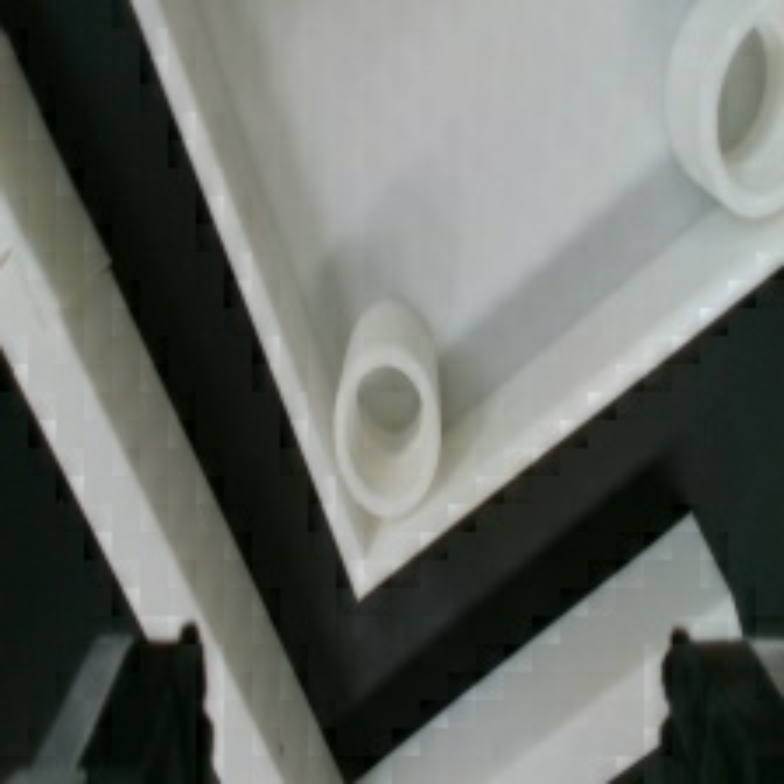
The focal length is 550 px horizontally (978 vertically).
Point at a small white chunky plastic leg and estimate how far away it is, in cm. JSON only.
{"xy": [386, 407], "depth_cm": 19.6}
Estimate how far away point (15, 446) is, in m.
0.21
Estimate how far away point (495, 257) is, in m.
0.18
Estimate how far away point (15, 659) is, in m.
0.23
